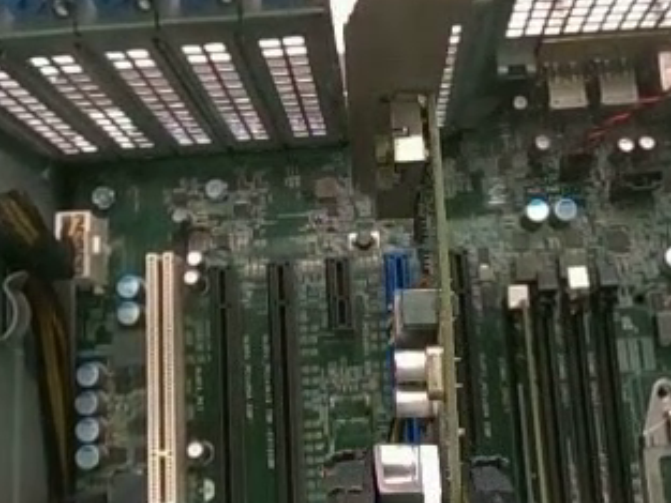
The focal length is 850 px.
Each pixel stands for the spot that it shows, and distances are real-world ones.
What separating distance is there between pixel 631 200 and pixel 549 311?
52 millimetres

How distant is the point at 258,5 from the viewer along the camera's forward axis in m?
0.203

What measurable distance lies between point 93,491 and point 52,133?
0.121 meters

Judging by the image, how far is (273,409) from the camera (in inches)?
11.47

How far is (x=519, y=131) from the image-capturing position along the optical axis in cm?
30.3

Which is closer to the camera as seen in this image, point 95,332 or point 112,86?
point 112,86

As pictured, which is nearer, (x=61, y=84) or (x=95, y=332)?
(x=61, y=84)

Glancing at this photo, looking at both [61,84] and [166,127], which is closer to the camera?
[61,84]

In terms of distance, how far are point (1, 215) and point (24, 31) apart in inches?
2.29

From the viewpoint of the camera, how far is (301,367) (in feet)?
0.965

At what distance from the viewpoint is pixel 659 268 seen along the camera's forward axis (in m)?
0.289

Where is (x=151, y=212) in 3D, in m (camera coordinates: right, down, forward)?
(-0.067, -0.014, 0.308)

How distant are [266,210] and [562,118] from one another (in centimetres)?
11.1

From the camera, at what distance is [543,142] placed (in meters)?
0.290

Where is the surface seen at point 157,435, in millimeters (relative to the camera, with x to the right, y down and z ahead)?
(-58, 61, 283)

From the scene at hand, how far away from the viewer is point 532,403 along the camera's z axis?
283 mm

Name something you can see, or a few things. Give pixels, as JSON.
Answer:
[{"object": "gpu", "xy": [423, 332]}]

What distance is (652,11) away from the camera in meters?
0.258
